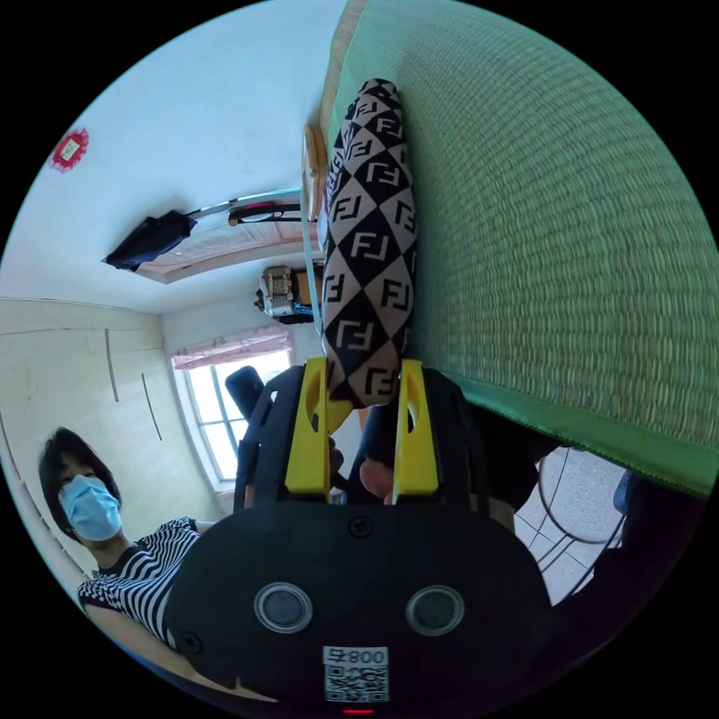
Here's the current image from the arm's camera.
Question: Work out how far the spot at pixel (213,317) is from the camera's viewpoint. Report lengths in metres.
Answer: Roughly 3.3 metres.

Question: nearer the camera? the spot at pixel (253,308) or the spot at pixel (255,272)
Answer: the spot at pixel (255,272)

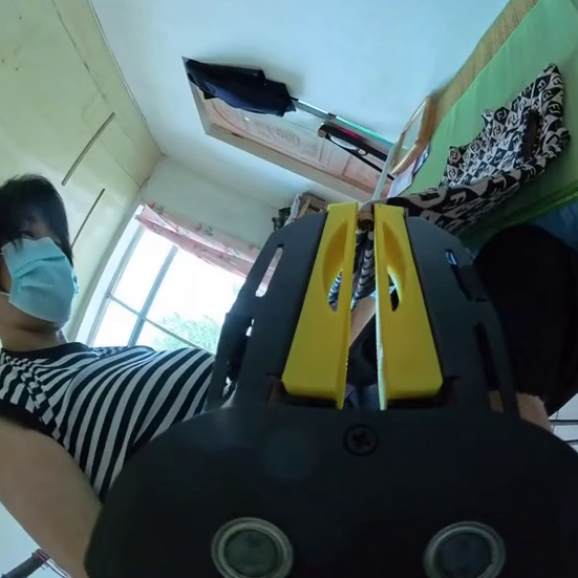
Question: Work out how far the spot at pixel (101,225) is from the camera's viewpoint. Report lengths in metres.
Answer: Roughly 4.2 metres.

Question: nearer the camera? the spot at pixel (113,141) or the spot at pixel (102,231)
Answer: the spot at pixel (113,141)

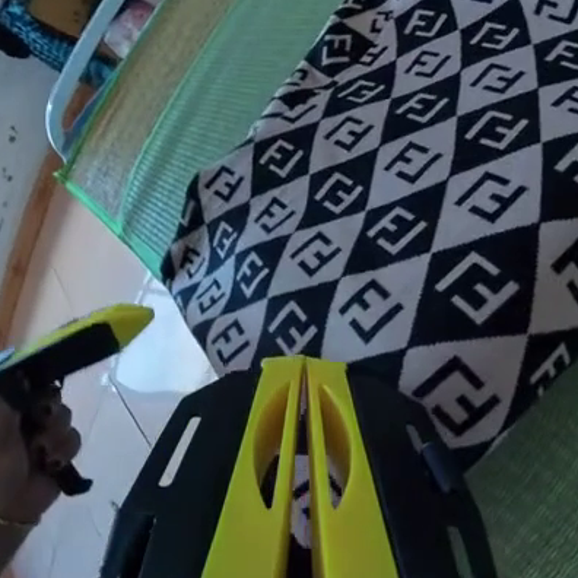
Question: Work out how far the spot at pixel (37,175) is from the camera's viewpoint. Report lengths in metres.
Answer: Roughly 3.1 metres.

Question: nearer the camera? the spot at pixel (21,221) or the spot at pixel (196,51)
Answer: the spot at pixel (196,51)

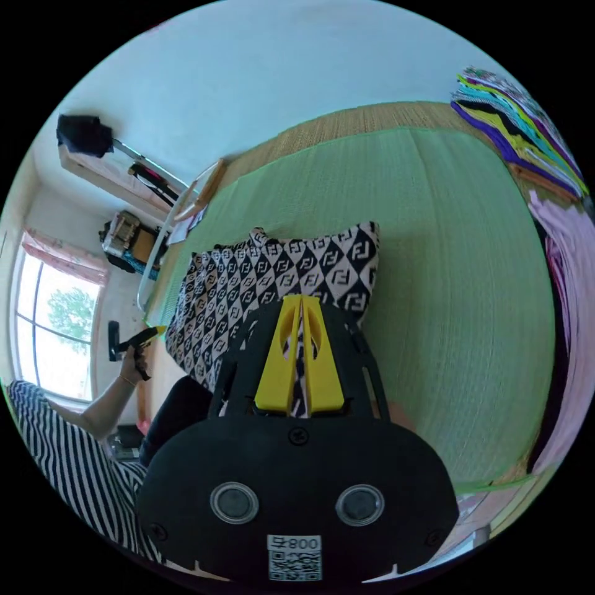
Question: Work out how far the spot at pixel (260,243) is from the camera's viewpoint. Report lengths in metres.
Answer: Roughly 0.4 metres.

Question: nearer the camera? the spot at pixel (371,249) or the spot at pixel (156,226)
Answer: the spot at pixel (371,249)

